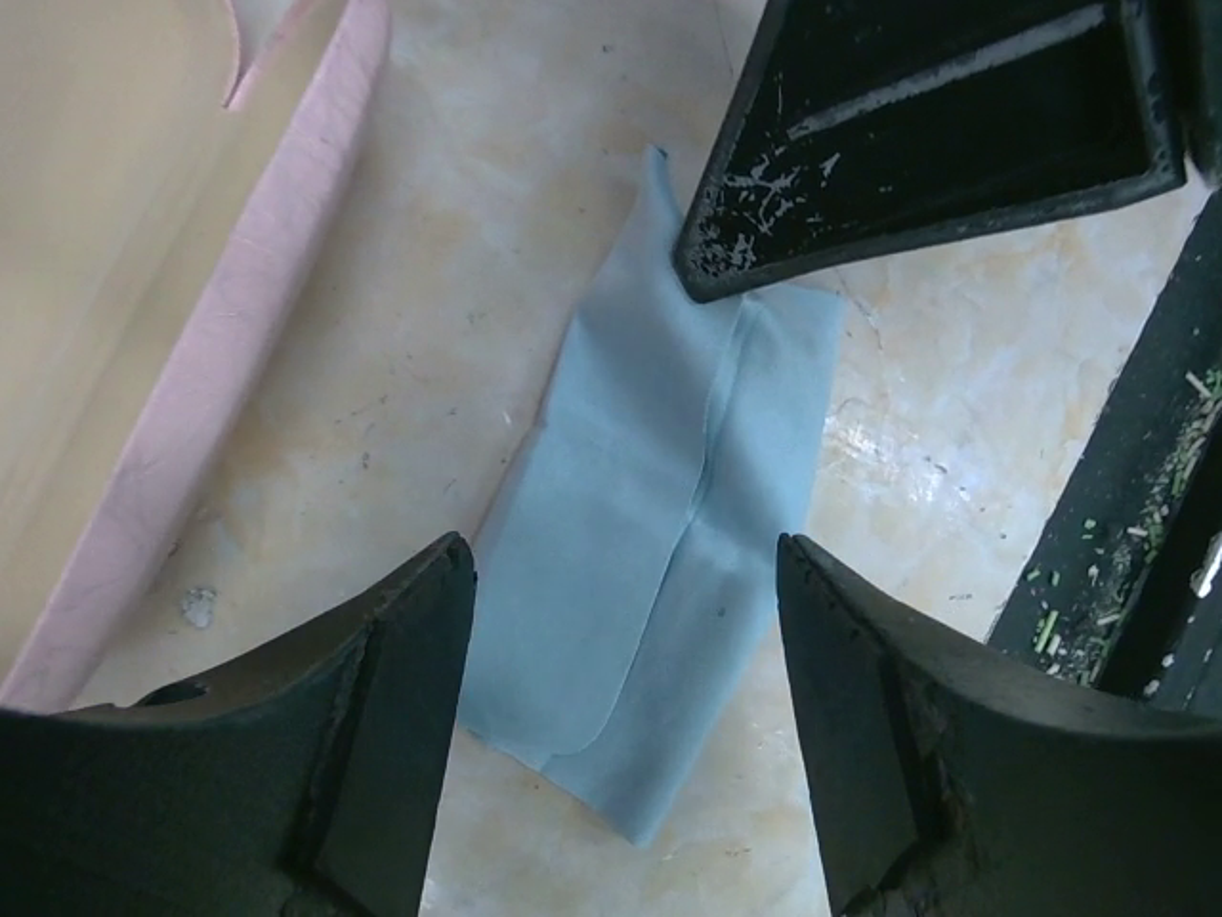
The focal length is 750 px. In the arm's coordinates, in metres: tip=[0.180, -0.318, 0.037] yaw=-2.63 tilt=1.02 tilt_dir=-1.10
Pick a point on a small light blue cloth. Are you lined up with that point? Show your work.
Small light blue cloth: at (663, 469)
Where the gripper would land if lowered vertically: (619, 557)
Error right in the picture ~ 0.009 m
Error up in the picture ~ 0.020 m
Picture right, in the arm's axes = (cos(yaw), sin(yaw)) = (cos(-2.63), sin(-2.63)) = (-0.872, -0.490)
Picture up, in the arm's axes = (-sin(yaw), cos(yaw)) = (0.490, -0.872)
Move = error right * picture right + error up * picture up = 0.009 * (-0.872, -0.490) + 0.020 * (0.490, -0.872) = (0.002, -0.022) m
Target = tip + move = (0.180, -0.318) + (0.002, -0.022) = (0.182, -0.340) m
Length of the move = sqrt(0.002**2 + (-0.022)**2) = 0.022 m
Lined up (within 0.02 m)? 0.022 >= 0.02, so no
